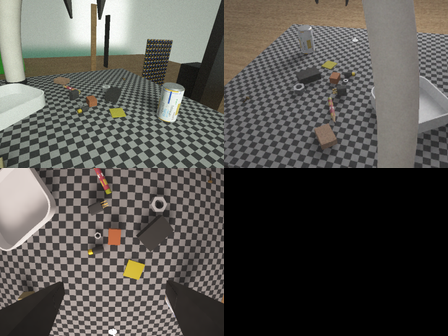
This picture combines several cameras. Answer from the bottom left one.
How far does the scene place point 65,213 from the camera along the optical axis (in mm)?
404

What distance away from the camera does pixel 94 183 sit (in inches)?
15.24

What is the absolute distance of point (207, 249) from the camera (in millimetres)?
449

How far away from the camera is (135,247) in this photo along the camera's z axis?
43.7 cm

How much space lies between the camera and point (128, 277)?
1.510 feet

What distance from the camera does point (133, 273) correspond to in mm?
452

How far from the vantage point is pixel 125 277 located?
460mm

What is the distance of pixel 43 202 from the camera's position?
390mm

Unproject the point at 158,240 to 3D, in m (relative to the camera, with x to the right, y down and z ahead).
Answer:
(0.121, -0.029, 0.403)

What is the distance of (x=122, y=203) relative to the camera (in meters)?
0.404

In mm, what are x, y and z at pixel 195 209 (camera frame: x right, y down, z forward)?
(244, -123, 414)
